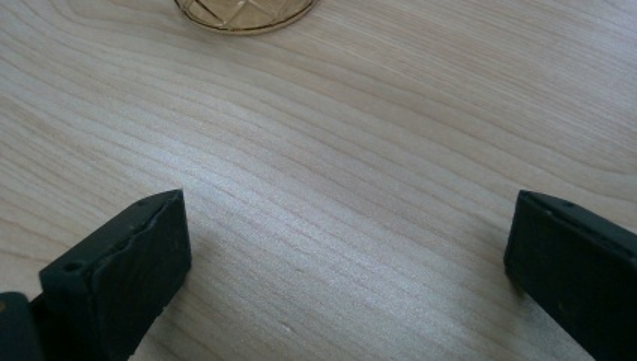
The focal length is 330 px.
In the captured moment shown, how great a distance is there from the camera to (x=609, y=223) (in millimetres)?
64

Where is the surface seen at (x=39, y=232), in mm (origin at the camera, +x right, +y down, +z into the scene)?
(-85, 16, 99)

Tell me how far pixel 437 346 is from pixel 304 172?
0.06 meters

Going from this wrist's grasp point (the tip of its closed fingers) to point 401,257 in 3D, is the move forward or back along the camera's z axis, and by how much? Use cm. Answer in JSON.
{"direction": "back", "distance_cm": 1.7}

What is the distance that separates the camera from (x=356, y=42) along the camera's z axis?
5.40 inches

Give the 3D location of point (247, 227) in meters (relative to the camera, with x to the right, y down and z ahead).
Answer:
(-0.022, 0.015, 0.100)

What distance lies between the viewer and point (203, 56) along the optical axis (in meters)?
0.13

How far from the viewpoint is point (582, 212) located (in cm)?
6.8

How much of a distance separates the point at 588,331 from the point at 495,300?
27 mm

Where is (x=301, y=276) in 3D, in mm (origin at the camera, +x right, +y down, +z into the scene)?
(-5, 27, 93)

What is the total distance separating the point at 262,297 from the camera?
0.09 m

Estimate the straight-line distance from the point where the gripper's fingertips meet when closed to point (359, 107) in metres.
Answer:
0.04

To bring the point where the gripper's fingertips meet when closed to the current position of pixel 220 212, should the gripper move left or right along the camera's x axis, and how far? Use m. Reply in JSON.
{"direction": "left", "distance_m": 0.039}

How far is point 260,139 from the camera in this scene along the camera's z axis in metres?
0.12

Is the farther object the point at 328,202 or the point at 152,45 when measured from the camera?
the point at 152,45

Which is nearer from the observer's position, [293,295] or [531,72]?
[293,295]

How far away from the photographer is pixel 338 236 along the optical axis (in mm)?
98

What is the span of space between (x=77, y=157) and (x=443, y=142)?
0.417 ft

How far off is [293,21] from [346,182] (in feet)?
0.27

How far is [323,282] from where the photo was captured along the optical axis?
0.09m

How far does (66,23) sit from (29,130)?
5.8 cm

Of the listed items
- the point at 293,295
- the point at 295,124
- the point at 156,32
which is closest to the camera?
the point at 293,295

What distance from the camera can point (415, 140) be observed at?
0.11 meters

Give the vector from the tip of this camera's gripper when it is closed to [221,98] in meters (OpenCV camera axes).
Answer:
(-0.045, -0.037, 0.011)

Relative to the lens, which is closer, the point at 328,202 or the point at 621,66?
the point at 328,202

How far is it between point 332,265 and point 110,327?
56 millimetres

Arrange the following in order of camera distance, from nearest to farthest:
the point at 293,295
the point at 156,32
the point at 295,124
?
the point at 293,295 → the point at 295,124 → the point at 156,32
